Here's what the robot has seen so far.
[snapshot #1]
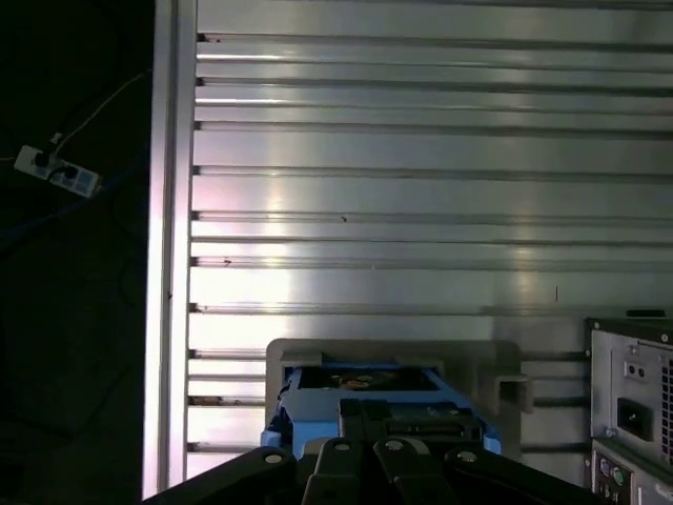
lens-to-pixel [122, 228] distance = 45 inches
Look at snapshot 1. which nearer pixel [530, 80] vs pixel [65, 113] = pixel [530, 80]
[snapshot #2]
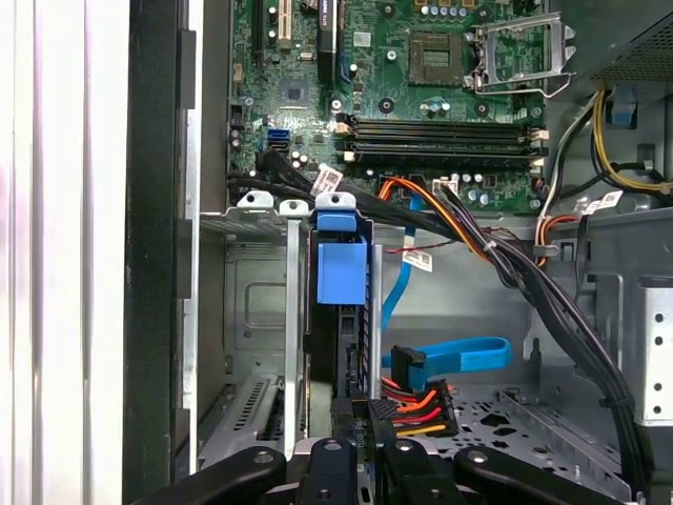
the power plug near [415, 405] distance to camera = 7 inches
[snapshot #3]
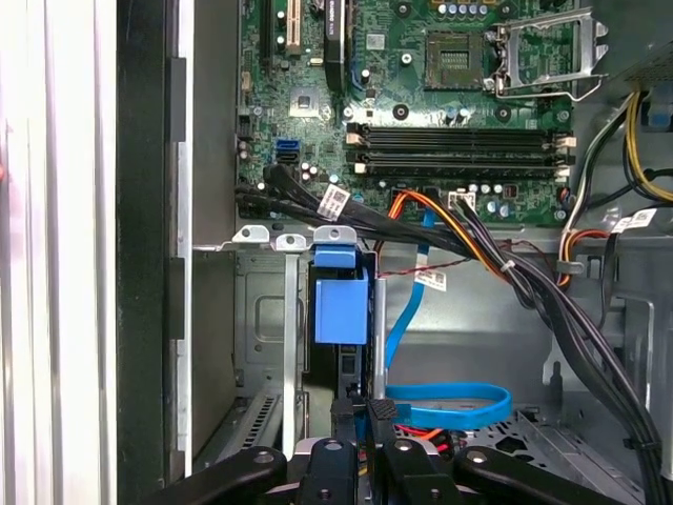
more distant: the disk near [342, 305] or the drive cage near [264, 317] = the drive cage
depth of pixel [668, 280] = 8 inches
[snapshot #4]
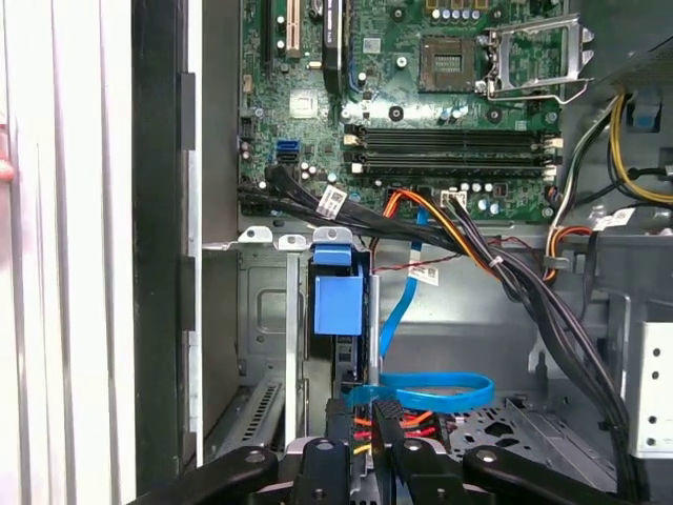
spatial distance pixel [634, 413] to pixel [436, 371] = 7 inches
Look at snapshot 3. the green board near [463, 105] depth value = 12 inches
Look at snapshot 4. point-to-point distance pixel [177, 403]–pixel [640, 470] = 9 inches
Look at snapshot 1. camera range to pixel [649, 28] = 15 inches
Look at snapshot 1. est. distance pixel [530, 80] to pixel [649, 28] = 5 inches
